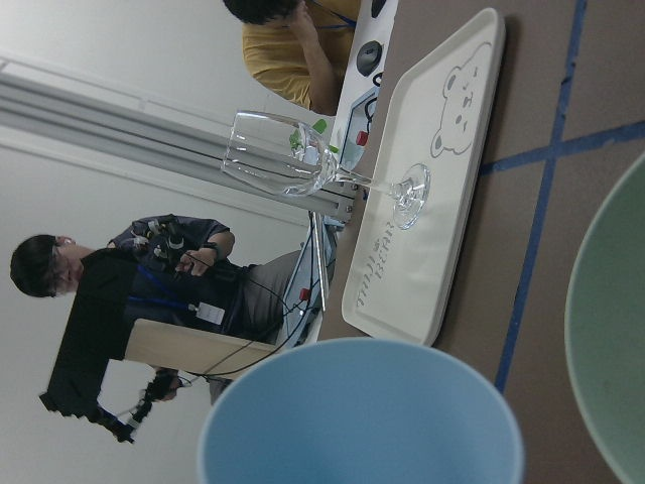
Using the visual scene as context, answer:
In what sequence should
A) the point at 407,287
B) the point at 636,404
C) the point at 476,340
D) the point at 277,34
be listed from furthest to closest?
the point at 277,34, the point at 407,287, the point at 476,340, the point at 636,404

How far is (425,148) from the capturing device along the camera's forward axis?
19.36 inches

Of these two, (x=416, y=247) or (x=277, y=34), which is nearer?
(x=416, y=247)

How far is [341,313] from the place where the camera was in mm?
611

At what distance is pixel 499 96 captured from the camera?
1.259 ft

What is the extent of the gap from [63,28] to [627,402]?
2.773 metres

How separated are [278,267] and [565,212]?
123.1 cm

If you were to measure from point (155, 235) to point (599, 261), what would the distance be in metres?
1.222

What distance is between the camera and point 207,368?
1.225m

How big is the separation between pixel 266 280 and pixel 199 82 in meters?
1.443

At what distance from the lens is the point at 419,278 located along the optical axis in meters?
0.431

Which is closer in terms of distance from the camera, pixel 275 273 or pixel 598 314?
pixel 598 314

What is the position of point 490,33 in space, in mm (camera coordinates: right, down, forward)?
(148, -187, 414)

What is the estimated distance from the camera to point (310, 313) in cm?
104.4

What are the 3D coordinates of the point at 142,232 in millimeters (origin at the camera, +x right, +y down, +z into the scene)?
(-484, -33, 1258)

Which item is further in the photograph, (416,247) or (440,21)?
(440,21)

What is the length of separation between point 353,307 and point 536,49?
328 millimetres

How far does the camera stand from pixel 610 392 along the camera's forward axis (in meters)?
0.175

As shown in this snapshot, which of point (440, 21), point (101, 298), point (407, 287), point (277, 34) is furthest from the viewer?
point (277, 34)

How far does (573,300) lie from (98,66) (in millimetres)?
2639

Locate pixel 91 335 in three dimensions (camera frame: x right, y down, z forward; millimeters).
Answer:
(-570, 223, 1153)

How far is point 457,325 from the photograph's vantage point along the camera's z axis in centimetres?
36.1

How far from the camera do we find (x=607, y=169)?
260 mm
